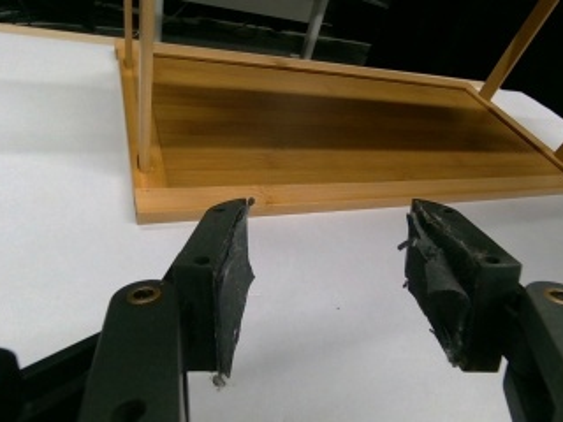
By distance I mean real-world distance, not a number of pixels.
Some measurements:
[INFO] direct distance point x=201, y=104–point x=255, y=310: 19.2 cm.
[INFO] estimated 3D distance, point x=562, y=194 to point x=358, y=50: 210.9 cm.
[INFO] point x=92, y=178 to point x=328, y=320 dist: 16.6 cm.
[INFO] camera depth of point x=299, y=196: 26.4 cm.
